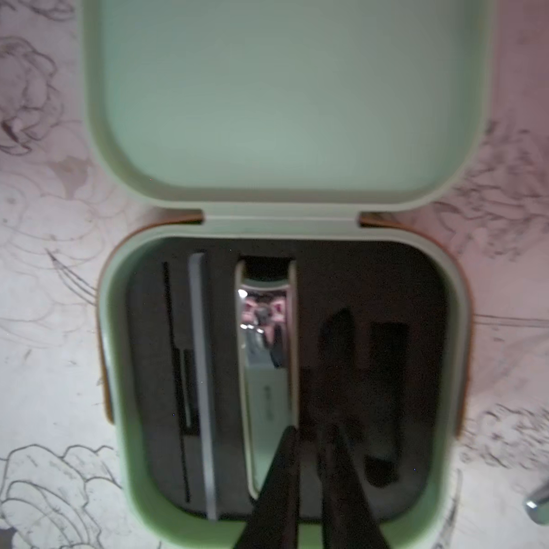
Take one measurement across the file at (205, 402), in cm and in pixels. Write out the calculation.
Actual span ~ 8.9 cm
Edges: (195, 253), (213, 520)
Span in pixels = sqrt((213 - 195)**2 + (520 - 253)**2) = 268 px
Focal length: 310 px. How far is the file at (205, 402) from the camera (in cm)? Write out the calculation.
Distance = focal length * actual span / span in pixels = 310 * 8.9 / 268 = 10.3 cm
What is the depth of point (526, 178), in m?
0.098
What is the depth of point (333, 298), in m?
0.094
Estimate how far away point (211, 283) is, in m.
0.093
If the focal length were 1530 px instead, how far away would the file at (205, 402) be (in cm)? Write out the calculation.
Distance = focal length * actual span / span in pixels = 1530 * 8.9 / 268 = 50.8 cm
